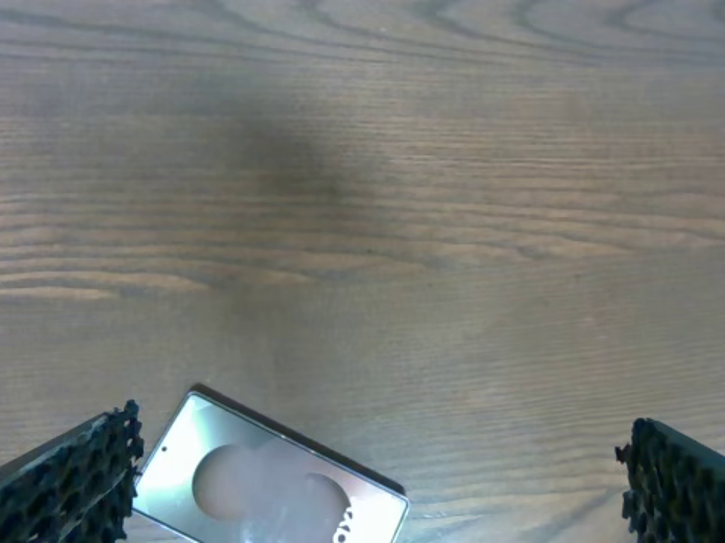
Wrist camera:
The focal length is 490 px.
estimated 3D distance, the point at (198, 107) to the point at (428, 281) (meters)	0.227
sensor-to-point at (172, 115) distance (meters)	0.390
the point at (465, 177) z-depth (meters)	0.410
